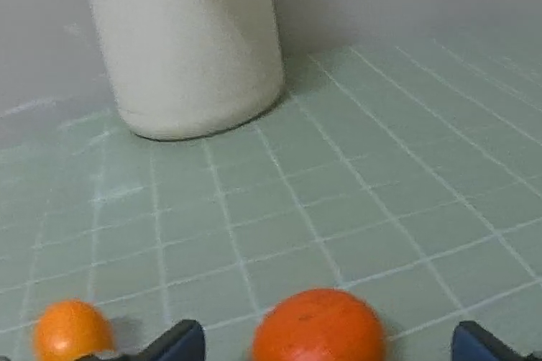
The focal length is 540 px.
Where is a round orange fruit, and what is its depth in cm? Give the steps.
Position in the image: (318, 351)
Edges: (251, 353), (388, 353)
Apparent size = 388 - 251 = 137 px
Physical size: about 4.1 cm
Distance = focal length * physical size / apparent size = 540 * 4.1 / 137 = 16.2 cm
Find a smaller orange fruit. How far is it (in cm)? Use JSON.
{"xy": [73, 333], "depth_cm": 16.9}
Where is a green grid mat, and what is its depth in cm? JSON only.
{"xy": [488, 205], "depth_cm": 25.1}
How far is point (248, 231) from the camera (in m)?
0.256
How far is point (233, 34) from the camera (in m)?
0.328
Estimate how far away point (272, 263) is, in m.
0.233
